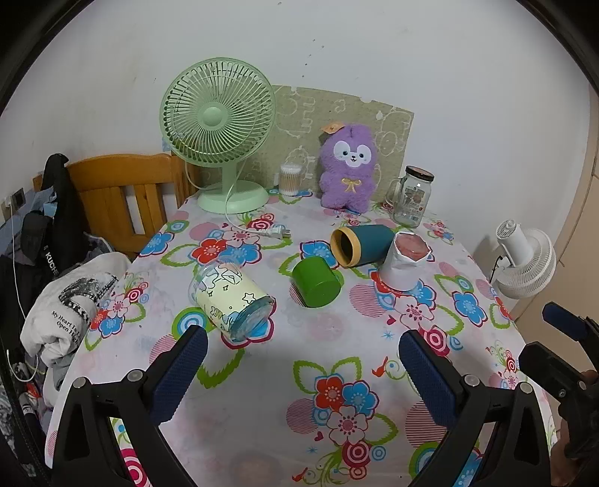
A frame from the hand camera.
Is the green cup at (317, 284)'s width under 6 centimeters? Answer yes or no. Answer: yes
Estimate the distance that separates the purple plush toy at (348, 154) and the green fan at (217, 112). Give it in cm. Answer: approximately 31.0 centimeters
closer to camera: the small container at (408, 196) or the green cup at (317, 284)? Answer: the green cup
